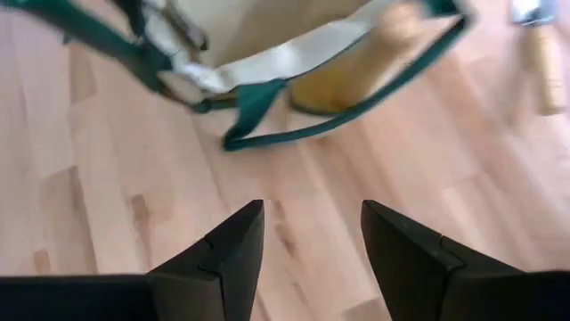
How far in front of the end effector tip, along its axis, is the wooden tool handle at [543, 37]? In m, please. 0.200 meters more.
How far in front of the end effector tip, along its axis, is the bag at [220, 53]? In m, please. 0.172 meters more.
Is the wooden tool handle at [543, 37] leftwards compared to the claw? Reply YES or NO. NO.
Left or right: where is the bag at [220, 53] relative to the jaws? Going by the photo, left.
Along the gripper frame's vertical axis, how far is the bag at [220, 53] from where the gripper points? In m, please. The gripper should go 0.055 meters up.
